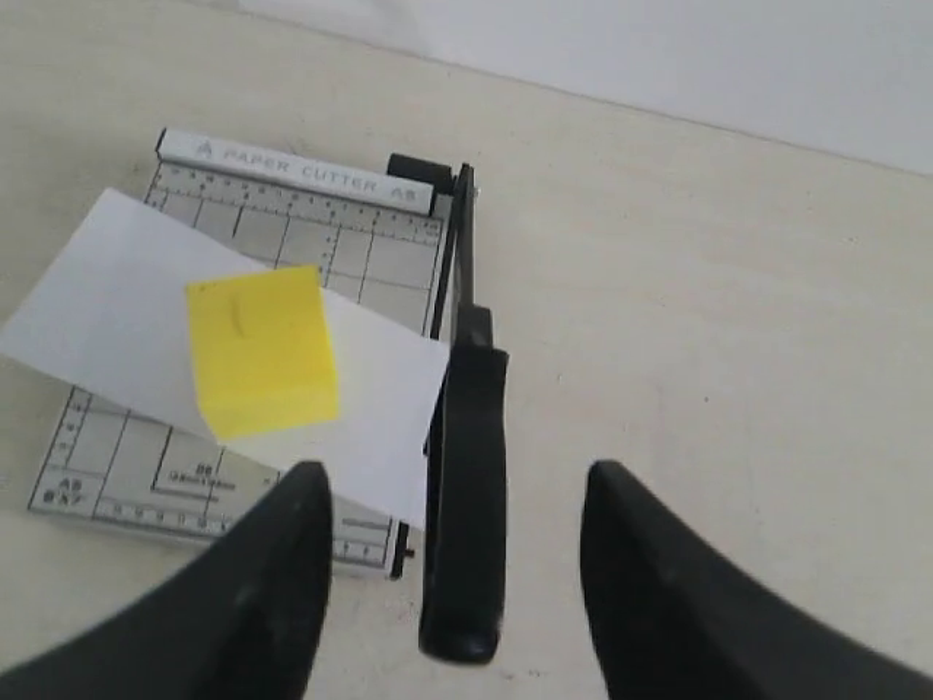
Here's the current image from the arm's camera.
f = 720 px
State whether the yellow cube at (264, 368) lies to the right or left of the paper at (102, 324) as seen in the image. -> Right
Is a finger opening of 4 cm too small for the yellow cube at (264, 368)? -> Yes
